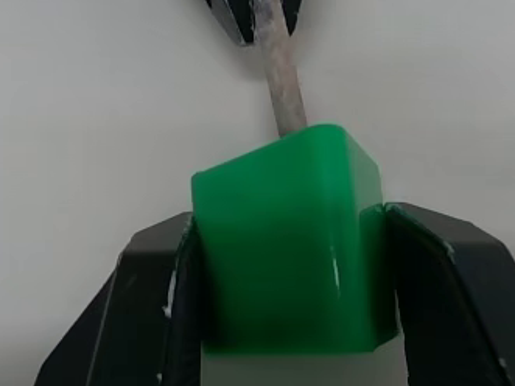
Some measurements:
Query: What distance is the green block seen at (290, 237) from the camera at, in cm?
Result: 8.1 cm.
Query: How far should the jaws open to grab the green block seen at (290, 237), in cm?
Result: 2.5 cm.
